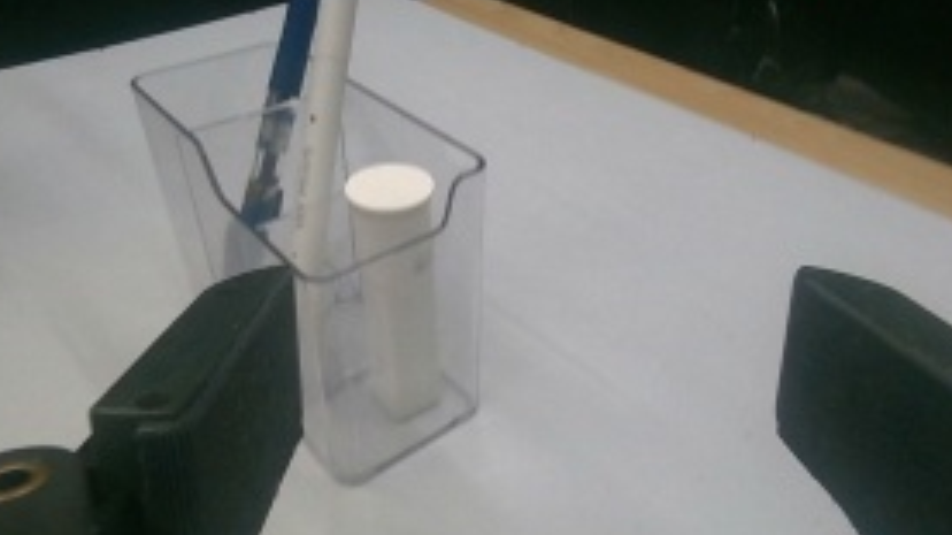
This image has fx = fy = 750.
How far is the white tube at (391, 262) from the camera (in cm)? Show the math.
Physical size: about 8.1 cm
Opposite edges: (388, 163), (398, 419)
Size in pixels = sqrt((398 - 388)^2 + (419 - 163)^2) = 256 px
Depth = focal length * physical size / size in pixels = 750 * 8.1 / 256 = 23.7 cm
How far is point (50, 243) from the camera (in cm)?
35.8
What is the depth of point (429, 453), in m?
0.26
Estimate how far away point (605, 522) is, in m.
0.23
